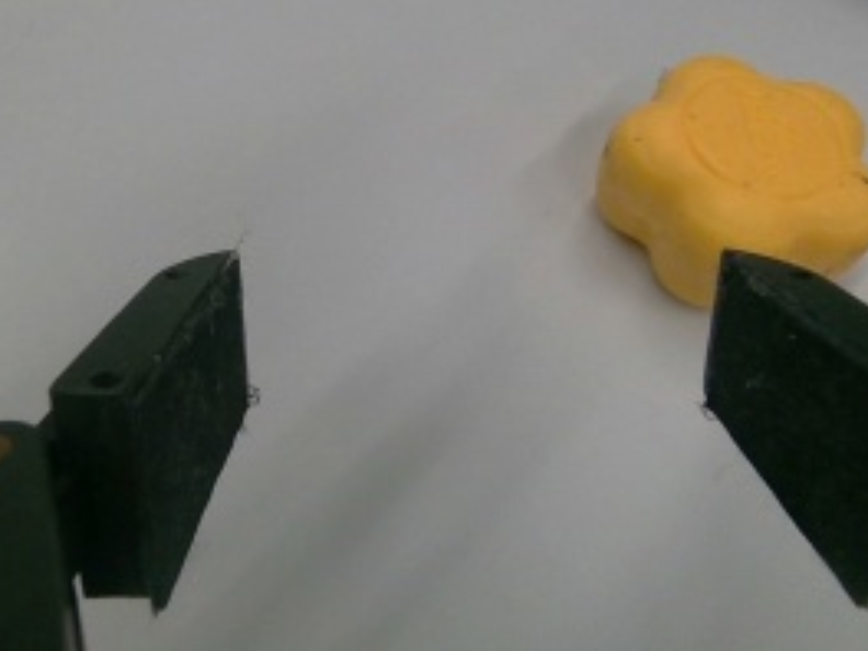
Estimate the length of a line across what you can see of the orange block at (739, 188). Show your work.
Real size ~ 6.6 cm
Edge pixels: (652, 271), (841, 93)
Size in pixels = sqrt((841 - 652)**2 + (271 - 93)**2) = 260 px
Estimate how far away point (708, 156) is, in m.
0.16
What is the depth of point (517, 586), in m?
0.14
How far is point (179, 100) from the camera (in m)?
0.21
